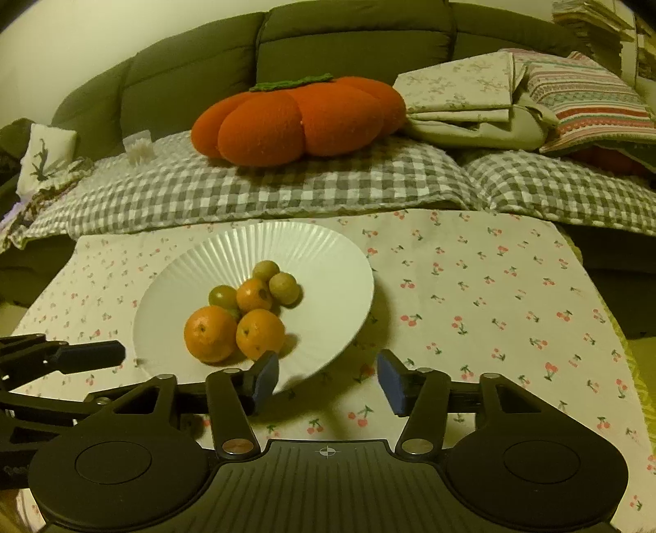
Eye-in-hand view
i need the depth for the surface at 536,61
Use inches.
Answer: Approx. 15.4 inches.
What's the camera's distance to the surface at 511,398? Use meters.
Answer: Approx. 0.074 meters.
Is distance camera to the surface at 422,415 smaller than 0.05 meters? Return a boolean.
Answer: False
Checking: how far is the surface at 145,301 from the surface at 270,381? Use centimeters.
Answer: Approx. 20.5 centimeters.
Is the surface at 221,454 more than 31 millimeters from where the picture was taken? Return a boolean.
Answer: True
